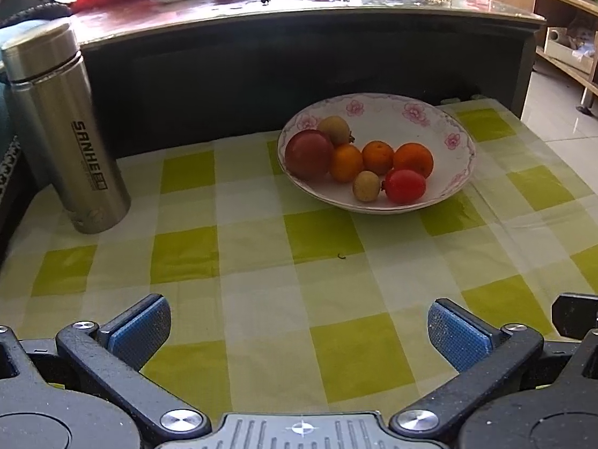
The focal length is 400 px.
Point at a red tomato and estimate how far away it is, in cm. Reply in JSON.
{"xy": [404, 185], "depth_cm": 31.9}
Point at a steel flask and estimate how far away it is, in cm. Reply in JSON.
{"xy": [62, 125], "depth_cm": 26.8}
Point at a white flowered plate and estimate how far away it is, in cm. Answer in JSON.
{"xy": [437, 125], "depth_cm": 39.0}
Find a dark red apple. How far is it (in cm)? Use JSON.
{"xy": [309, 154], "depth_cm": 32.6}
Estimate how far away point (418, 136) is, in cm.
39.9
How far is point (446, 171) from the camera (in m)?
0.35
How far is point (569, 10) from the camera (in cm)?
126.5
